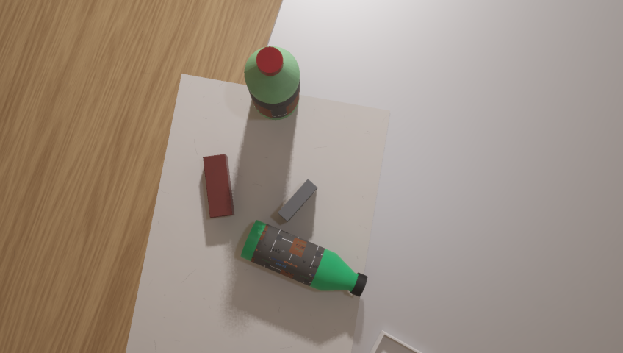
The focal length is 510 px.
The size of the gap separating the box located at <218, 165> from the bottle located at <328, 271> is 3.3 cm.
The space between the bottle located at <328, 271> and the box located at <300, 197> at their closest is 1.3 cm.
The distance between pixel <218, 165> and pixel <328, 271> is 20.6 cm.
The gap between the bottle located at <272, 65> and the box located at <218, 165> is 7.7 cm.
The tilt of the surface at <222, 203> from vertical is 90 deg.
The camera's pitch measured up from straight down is 5 deg.
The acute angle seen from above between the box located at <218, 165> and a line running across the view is 82 deg.
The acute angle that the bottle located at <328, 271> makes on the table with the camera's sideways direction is 23 deg.
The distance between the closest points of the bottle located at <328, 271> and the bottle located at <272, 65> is 14.5 cm.
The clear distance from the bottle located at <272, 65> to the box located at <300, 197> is 9.6 cm.
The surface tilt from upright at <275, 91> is 31 deg.
